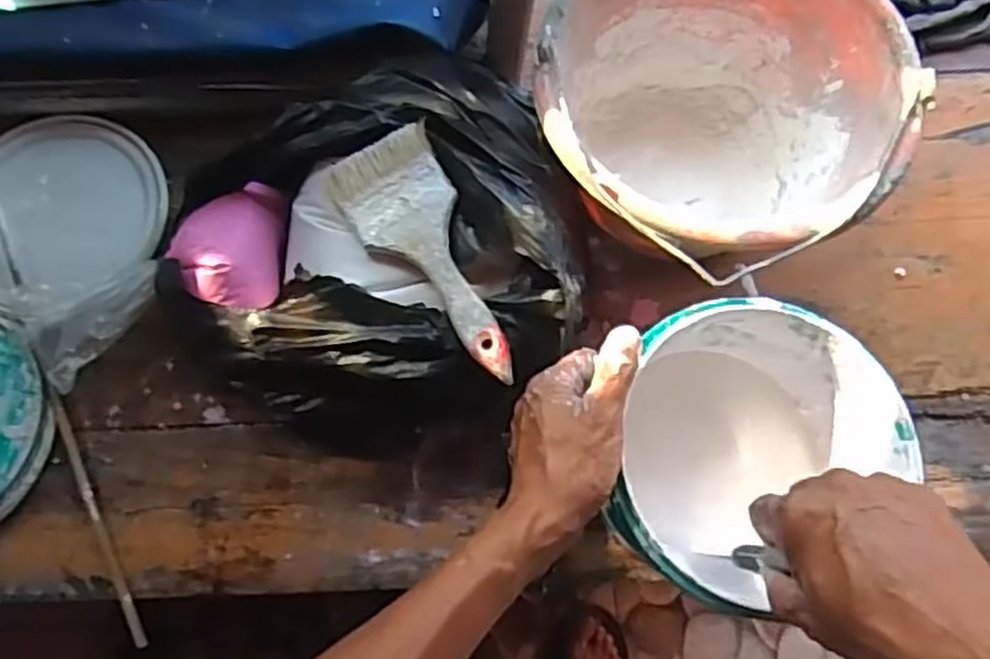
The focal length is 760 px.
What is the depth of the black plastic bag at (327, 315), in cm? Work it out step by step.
Edges: (171, 230), (584, 230)
Physical size ~ 30.4 cm
Apparent size = 584 - 171 = 413 px
Distance from the camera = focal length * physical size / apparent size = 760 * 30.4 / 413 = 55.9 cm
